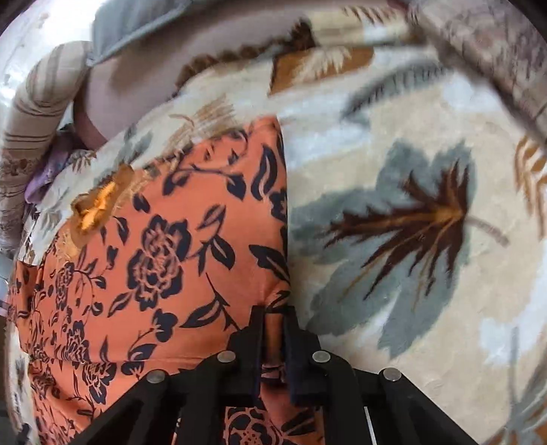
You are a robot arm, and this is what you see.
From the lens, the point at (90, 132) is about 40cm away.
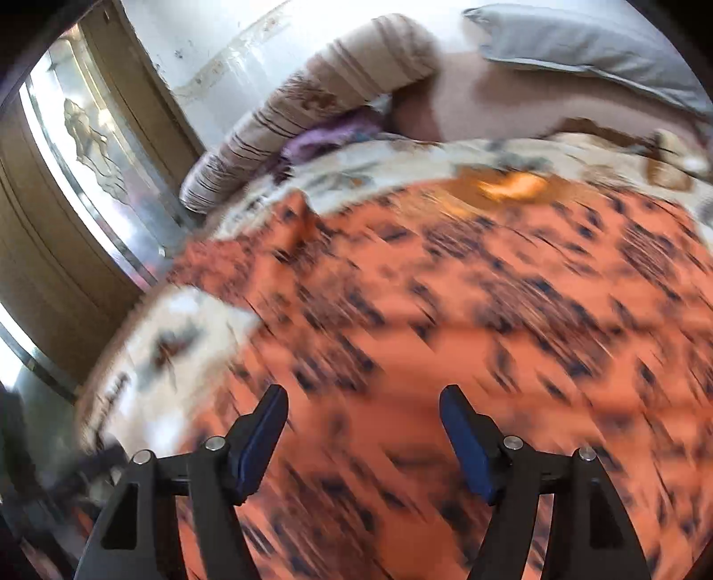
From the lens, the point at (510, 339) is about 13cm away.
